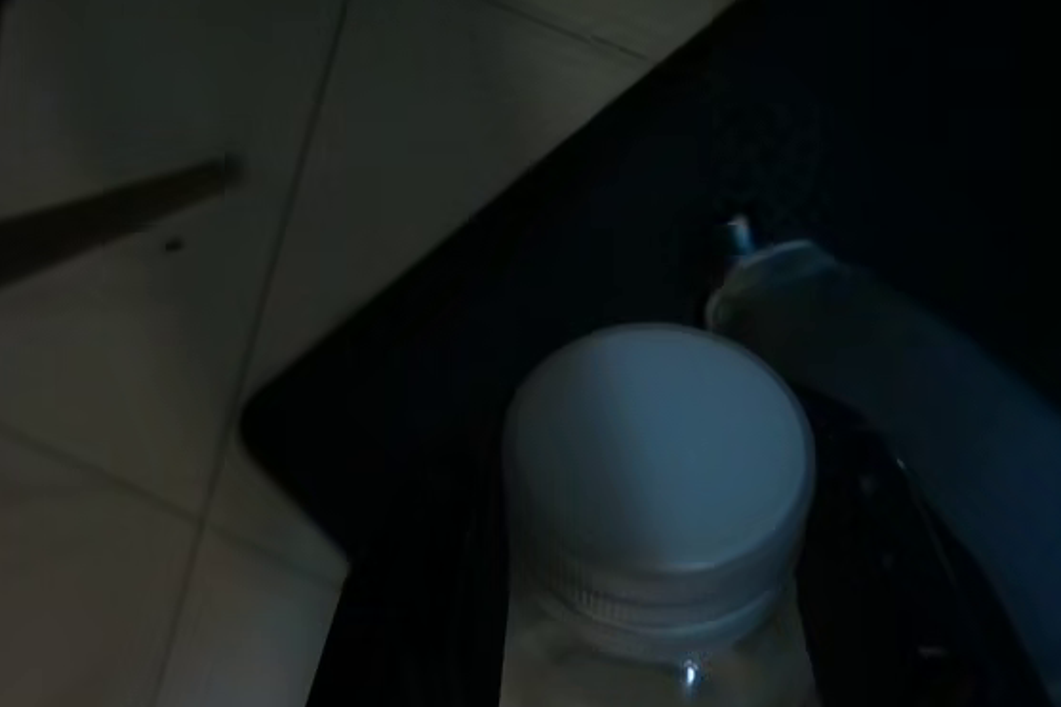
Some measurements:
Can the hand, opened 7.4 cm, get around the lid? (yes/no) Yes.
What's the distance from my viewpoint to the lid? Give it in cm. Digits only. 8.0
